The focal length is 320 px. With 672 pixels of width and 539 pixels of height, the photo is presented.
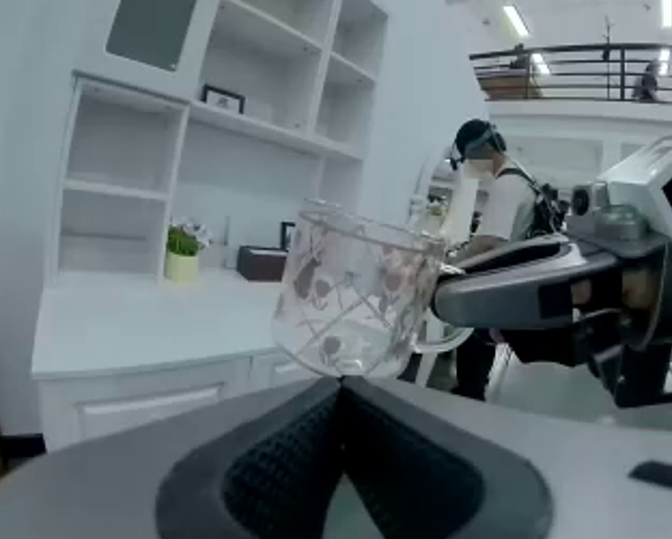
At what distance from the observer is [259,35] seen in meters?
0.878

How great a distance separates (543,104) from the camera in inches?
140.54

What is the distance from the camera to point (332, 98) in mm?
1265

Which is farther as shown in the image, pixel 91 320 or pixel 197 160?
pixel 197 160

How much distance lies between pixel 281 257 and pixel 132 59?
77.4 centimetres

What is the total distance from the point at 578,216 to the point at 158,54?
879 millimetres

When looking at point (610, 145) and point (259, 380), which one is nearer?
point (259, 380)

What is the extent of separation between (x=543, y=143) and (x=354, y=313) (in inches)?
191.01

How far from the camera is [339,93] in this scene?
48.96 inches

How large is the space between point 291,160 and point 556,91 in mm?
4820

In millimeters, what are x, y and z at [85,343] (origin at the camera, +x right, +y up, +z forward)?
(-442, -148, 500)

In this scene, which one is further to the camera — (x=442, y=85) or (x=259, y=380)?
(x=442, y=85)

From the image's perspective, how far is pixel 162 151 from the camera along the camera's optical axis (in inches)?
33.40

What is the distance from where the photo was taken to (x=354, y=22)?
1.138m

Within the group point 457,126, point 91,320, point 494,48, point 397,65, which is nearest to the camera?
point 91,320

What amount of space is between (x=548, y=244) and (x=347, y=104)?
122.7 cm

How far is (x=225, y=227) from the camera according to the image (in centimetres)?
116.3

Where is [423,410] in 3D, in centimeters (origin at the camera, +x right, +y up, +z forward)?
(2.5, -4.2, 9.3)

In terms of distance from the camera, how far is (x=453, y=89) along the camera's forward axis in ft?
6.379

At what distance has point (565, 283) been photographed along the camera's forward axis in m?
0.153

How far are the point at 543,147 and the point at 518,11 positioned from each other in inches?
101.92

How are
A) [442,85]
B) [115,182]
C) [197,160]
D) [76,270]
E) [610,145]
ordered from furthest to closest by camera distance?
[610,145] > [442,85] > [197,160] > [115,182] > [76,270]

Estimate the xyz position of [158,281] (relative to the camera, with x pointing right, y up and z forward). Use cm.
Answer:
(-48.5, -4.5, 83.4)
